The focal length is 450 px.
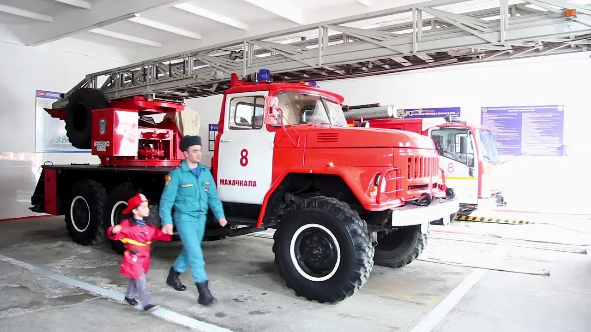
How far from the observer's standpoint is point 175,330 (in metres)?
3.77

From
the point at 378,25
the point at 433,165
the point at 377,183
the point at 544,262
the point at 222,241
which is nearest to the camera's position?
the point at 377,183

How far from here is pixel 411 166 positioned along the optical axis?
4.66m

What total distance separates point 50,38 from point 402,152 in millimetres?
8647

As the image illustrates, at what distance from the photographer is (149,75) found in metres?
7.39

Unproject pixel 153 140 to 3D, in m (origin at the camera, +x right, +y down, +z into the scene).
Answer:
(-2.53, -0.45, 8.05)

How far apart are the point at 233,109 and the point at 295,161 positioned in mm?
1118

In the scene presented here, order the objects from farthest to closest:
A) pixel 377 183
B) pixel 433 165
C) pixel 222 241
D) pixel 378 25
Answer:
pixel 378 25 → pixel 222 241 → pixel 433 165 → pixel 377 183

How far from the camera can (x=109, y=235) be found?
4.15m

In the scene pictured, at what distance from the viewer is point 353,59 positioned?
521 cm

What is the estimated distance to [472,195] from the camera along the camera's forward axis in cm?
874

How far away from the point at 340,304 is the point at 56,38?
8661mm

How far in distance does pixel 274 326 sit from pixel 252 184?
1730 millimetres

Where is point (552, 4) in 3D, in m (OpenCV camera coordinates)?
(2.39, -1.50, 4.21)

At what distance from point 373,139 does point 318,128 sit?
67 centimetres

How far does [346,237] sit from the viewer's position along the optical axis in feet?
14.0

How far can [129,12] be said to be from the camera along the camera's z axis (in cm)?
805

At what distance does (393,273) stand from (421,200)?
4.57ft

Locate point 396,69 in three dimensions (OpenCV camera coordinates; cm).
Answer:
(121, -116, 545)

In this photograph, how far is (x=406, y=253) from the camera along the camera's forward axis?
585cm

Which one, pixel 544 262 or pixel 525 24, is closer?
pixel 525 24

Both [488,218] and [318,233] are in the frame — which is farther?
[488,218]

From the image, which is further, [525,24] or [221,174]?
[221,174]
